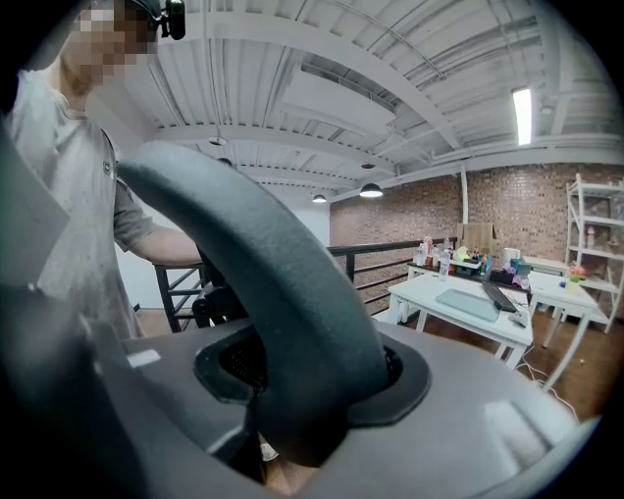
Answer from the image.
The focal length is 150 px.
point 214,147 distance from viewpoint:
2.5 m.
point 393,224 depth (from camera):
3.9 m.
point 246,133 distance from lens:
2.1 m.
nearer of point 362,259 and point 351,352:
Point 351,352.
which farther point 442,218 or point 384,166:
Point 384,166.
